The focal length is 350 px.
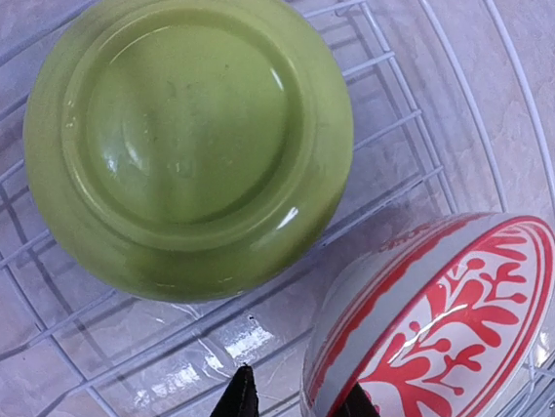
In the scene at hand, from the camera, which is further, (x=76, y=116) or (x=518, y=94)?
(x=518, y=94)

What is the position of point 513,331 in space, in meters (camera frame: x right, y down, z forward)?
(0.104, 0.055, 0.121)

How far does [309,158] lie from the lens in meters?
0.084

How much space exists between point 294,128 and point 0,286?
15.5 centimetres

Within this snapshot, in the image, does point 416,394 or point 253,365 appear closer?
point 416,394

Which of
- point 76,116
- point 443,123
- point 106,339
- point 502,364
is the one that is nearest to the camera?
point 76,116

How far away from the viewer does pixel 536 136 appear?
0.202 m

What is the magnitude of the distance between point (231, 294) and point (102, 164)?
0.045m

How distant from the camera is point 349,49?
16.0 centimetres

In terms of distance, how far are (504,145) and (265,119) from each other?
0.641 ft

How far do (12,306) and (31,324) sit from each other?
0.044 ft

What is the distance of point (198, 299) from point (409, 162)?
5.36 inches

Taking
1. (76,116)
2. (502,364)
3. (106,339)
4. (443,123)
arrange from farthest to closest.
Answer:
1. (443,123)
2. (106,339)
3. (502,364)
4. (76,116)

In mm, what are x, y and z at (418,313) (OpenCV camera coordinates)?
(61, 46, 135)

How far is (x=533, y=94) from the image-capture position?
20.3cm

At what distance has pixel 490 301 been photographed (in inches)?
5.00

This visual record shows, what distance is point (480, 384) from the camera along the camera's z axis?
12.3 centimetres

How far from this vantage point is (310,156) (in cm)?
8.4

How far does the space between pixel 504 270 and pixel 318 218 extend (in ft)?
0.299

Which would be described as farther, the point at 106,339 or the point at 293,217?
the point at 106,339

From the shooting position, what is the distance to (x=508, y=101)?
0.637ft

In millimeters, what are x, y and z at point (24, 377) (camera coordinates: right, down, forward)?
(-132, 87, 130)

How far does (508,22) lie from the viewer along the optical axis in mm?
192
